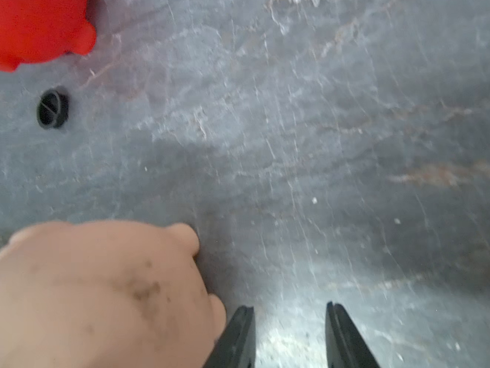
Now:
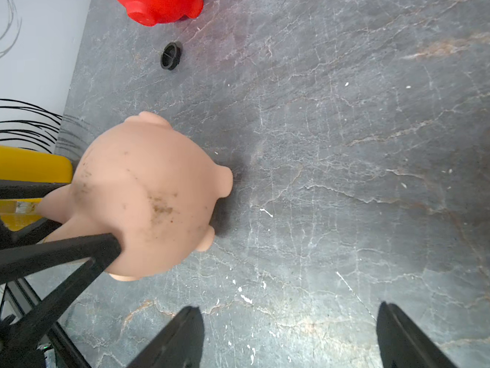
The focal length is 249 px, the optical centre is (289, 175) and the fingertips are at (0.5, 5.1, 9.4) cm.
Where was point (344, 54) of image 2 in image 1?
[308, 156]
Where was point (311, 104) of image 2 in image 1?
[268, 221]
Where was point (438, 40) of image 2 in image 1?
[432, 163]
